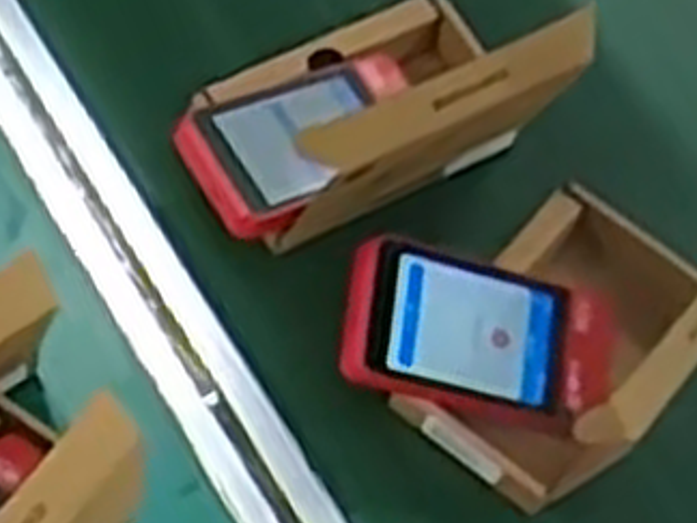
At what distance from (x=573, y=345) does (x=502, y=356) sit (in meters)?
0.04

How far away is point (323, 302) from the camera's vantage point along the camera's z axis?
2.525ft

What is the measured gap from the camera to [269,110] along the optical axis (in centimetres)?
76.4

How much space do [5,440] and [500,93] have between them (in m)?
0.25

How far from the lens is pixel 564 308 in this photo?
76.5 cm

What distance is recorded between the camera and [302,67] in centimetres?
80.1

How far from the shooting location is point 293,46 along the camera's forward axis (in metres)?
0.80

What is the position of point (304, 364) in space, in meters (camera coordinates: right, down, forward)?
(-0.020, 0.047, 0.764)

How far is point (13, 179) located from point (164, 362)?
0.11 metres

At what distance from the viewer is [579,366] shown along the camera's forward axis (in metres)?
0.76

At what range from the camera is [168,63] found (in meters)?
0.77

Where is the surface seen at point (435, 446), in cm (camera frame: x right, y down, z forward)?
(3.8, 8.1, 74.4)

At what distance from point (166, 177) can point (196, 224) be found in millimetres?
26

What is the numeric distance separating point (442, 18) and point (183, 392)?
0.752ft

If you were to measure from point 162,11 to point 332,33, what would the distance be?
86mm

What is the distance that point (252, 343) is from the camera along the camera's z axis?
76.7cm

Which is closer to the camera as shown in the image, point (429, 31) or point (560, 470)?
point (560, 470)

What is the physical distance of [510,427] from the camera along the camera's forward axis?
73.1 centimetres

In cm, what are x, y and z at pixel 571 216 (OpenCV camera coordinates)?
(10.3, -2.1, 80.3)
